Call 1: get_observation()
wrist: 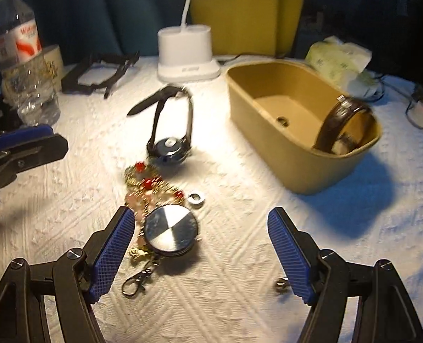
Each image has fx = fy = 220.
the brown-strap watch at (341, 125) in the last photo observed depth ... 15.7 centimetres
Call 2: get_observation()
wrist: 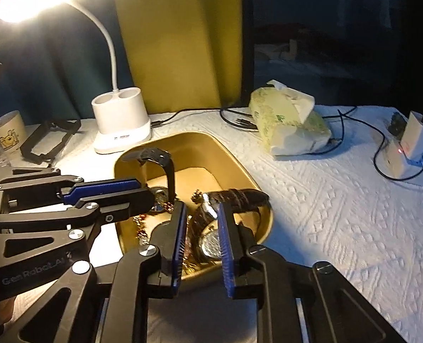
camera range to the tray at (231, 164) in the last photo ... 21.0 centimetres
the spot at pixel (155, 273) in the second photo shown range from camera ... 7.5 centimetres
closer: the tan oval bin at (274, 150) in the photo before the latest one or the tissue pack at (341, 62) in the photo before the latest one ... the tan oval bin
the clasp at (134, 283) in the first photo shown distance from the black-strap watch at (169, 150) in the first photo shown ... 12.4 centimetres
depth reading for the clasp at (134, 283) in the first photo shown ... 13.1 centimetres
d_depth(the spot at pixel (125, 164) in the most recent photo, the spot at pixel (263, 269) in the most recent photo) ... 15.4 centimetres
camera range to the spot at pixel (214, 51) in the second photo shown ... 32.7 centimetres
